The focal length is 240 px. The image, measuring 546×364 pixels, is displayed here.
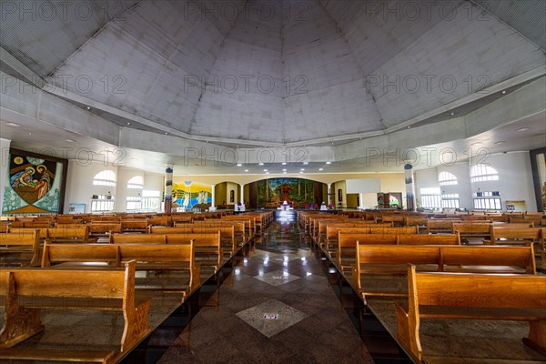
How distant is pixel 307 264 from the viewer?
4.39m

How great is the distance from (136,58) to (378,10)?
30.0ft

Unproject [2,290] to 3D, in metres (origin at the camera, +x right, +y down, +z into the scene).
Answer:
(-1.74, 0.70, 1.52)

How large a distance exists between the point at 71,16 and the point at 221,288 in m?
8.86

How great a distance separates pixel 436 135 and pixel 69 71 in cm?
1472

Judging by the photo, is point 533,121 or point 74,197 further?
point 74,197

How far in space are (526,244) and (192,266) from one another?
192 inches

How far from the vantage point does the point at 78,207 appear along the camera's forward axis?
14539 mm

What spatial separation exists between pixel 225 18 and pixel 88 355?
11455 mm

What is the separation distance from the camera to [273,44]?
1089 cm

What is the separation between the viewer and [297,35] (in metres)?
10.5

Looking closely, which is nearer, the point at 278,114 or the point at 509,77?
the point at 509,77

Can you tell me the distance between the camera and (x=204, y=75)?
11.2 meters

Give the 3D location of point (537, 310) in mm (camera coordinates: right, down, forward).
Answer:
(1769, 862, 1577)

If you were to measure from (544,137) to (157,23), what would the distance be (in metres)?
16.3

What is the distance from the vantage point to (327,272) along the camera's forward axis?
152 inches

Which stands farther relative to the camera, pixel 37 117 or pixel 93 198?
pixel 93 198

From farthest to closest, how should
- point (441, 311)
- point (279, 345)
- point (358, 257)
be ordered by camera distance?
point (358, 257)
point (279, 345)
point (441, 311)

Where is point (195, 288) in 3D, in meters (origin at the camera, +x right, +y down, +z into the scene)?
(-0.84, 1.16, 2.55)

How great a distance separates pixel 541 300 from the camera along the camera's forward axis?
1385 millimetres

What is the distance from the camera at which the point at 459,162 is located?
16406 millimetres

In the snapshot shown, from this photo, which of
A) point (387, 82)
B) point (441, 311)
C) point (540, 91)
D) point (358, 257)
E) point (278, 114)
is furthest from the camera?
point (278, 114)

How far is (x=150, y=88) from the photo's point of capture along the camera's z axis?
9922 millimetres
